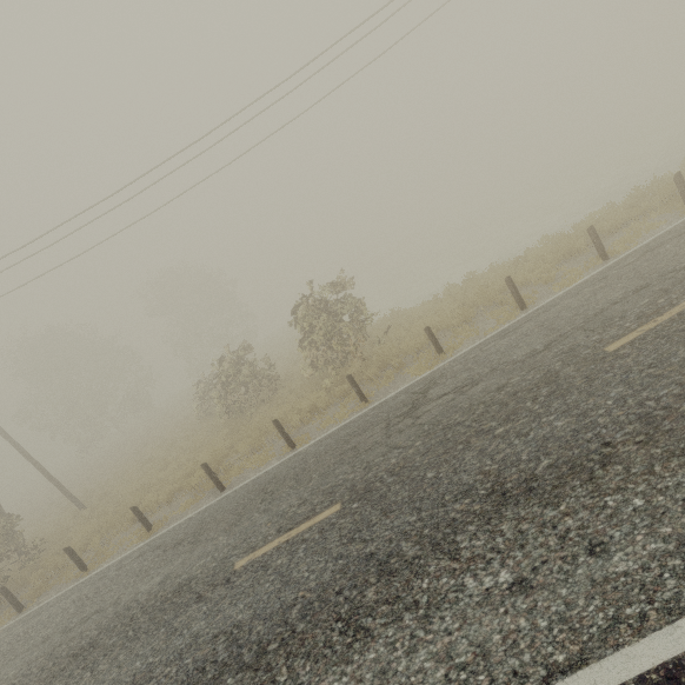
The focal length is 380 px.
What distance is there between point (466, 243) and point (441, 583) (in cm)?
3058

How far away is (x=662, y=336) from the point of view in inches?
229

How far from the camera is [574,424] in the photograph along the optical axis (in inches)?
207

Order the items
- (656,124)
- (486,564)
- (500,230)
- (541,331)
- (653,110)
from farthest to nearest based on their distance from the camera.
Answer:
(653,110)
(656,124)
(500,230)
(541,331)
(486,564)

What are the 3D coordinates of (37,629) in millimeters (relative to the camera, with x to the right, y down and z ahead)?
(-7630, 7141, 9446)

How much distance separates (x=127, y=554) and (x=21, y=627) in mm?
3113

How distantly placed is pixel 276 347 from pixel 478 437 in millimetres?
29504

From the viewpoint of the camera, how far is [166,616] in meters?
6.68

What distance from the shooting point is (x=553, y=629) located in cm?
338

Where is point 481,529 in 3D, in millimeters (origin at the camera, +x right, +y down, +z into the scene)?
(1675, 2247, 4631)

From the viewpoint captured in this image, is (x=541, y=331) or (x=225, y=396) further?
(x=225, y=396)

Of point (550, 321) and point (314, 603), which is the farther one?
point (550, 321)

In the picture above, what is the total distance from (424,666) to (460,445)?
10.3 ft

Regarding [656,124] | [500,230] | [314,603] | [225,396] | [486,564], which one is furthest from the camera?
[656,124]

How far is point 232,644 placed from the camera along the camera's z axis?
17.2 feet

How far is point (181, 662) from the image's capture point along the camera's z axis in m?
5.48

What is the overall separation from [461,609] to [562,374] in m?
4.08

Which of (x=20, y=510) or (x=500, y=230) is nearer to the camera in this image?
(x=500, y=230)

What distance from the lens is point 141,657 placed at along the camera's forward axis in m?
6.08
